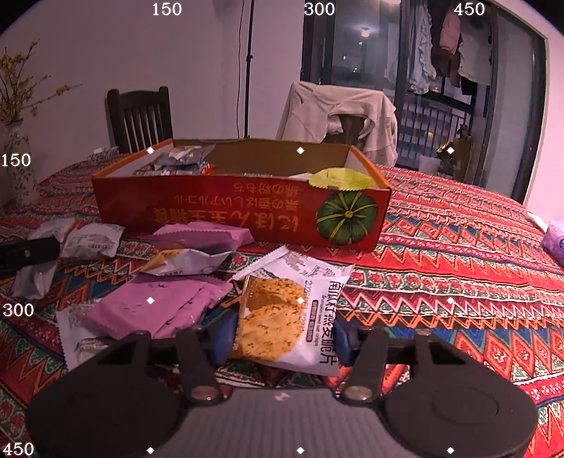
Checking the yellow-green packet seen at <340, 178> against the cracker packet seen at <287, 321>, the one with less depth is the cracker packet.
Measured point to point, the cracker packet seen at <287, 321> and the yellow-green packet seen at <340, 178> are fifteen centimetres apart.
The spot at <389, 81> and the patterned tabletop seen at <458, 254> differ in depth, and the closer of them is the patterned tabletop seen at <458, 254>.
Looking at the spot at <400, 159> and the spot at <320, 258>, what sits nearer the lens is the spot at <320, 258>.
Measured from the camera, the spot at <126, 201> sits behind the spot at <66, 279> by five centimetres.
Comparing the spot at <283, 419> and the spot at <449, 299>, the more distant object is the spot at <449, 299>.
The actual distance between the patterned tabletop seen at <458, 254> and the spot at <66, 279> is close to forty-four centimetres.
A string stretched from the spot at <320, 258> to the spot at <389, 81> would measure two hundred six centimetres.
